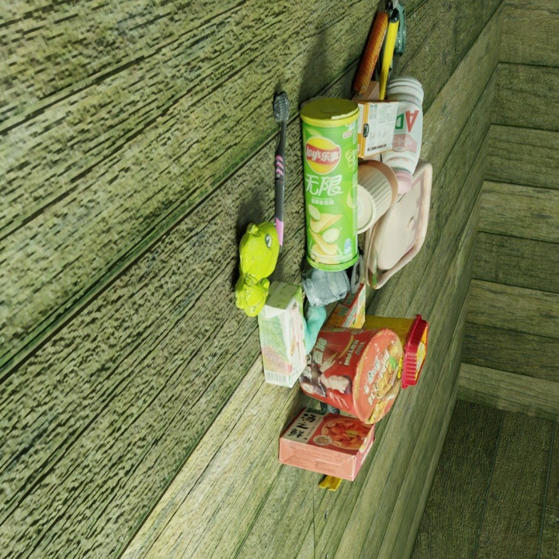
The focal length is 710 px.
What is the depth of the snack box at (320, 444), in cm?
103.9
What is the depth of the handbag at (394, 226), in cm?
119.9
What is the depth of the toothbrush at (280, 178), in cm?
80.5
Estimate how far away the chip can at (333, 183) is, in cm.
89.9
